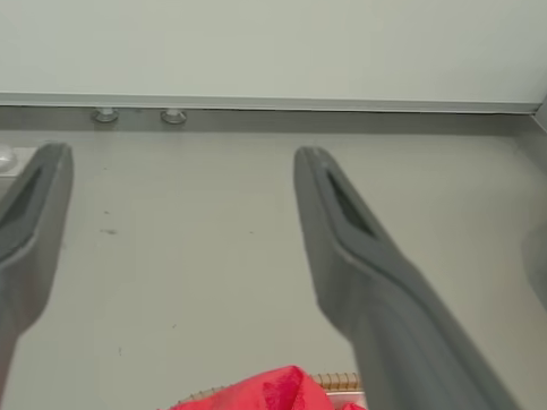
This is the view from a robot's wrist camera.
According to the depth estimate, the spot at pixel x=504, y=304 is 28.0 in from the camera.
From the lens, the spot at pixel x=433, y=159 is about 34.4 in away.
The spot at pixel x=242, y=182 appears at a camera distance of 29.6 in.
